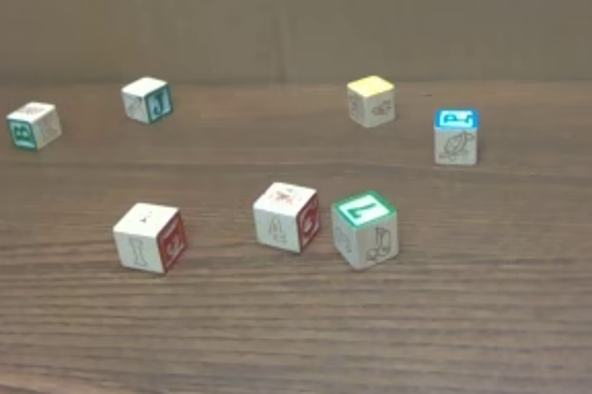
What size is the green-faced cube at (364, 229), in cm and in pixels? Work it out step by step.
Actual size ≈ 4.2 cm
Endpoints: (362, 194), (368, 266)
Size in the image = √((368 − 362)² + (266 − 194)²) = 72 px
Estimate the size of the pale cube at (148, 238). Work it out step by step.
Actual size ≈ 4.2 cm
Endpoints: (116, 238), (186, 238)
Size in the image = 186 − 116 = 70 px
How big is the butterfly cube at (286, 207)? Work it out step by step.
Actual size ≈ 3.9 cm
Endpoints: (286, 185), (286, 249)
Size in the image = 249 − 185 = 64 px
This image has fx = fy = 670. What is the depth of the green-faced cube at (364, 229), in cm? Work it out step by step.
Distance = focal length × actual size ÷ size in the image = 670 × 4.2 ÷ 72 = 39.1 cm
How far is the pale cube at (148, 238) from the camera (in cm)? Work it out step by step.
Distance = focal length × actual size ÷ size in the image = 670 × 4.2 ÷ 70 = 40.2 cm
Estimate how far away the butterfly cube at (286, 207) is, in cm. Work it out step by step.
Distance = focal length × actual size ÷ size in the image = 670 × 3.9 ÷ 64 = 40.8 cm
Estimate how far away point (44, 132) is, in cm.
57.3
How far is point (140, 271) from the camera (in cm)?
40.9
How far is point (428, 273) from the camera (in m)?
0.38
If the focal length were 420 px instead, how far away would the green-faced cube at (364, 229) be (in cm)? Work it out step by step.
Distance = focal length × actual size ÷ size in the image = 420 × 4.2 ÷ 72 = 24.5 cm
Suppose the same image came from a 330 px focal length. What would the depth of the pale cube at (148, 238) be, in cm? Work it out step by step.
Distance = focal length × actual size ÷ size in the image = 330 × 4.2 ÷ 70 = 19.8 cm
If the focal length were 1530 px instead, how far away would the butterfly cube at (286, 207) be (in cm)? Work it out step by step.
Distance = focal length × actual size ÷ size in the image = 1530 × 3.9 ÷ 64 = 93.2 cm
